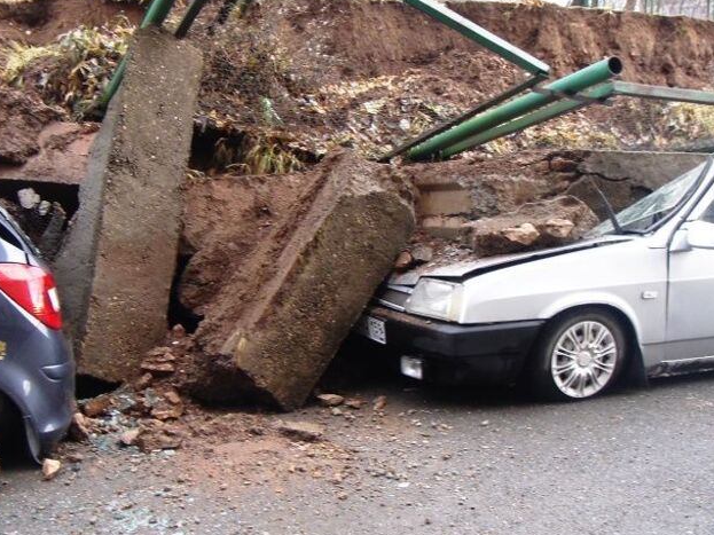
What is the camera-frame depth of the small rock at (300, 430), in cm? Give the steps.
Edges: (277, 428), (323, 434)
Real size parallel to the image plane: about 25.7 cm
Size in the image = sqrt((323 - 277)^2 + (434 - 428)^2) = 46 px
Focal length: about 1030 px
Depth = focal length * real size / size in the image = 1030 * 25.7 / 46 = 575.5 cm
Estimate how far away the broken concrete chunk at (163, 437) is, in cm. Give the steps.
Edges: (136, 436), (185, 436)
Real size parallel to the image plane: about 26.5 cm
Size in the image = 185 - 136 = 49 px
Depth = focal length * real size / size in the image = 1030 * 26.5 / 49 = 557.0 cm
